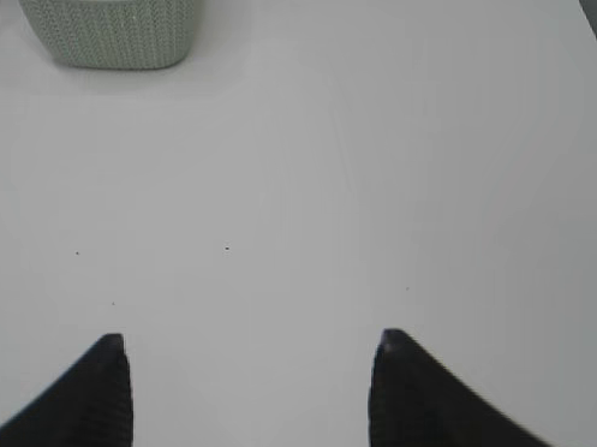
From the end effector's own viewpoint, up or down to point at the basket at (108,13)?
up

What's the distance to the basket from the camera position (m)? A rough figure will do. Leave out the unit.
0.46

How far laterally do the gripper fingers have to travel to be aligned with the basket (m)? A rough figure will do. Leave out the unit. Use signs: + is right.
-0.10

